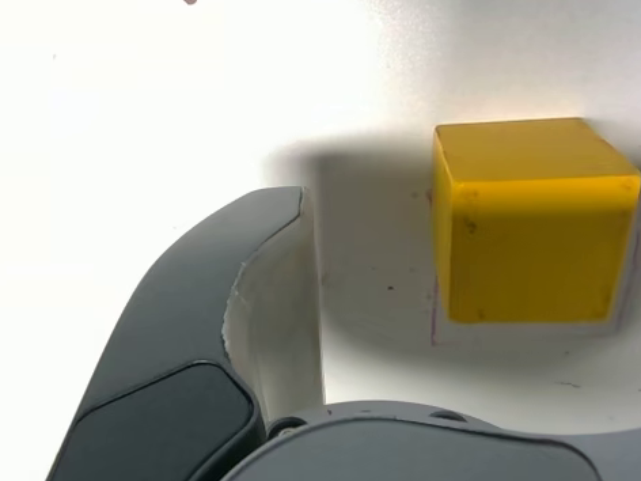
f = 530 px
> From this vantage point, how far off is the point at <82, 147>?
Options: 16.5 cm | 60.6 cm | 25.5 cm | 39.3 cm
16.5 cm
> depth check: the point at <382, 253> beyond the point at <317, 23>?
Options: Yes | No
Yes
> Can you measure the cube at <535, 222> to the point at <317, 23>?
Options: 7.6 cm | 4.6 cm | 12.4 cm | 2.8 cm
7.6 cm
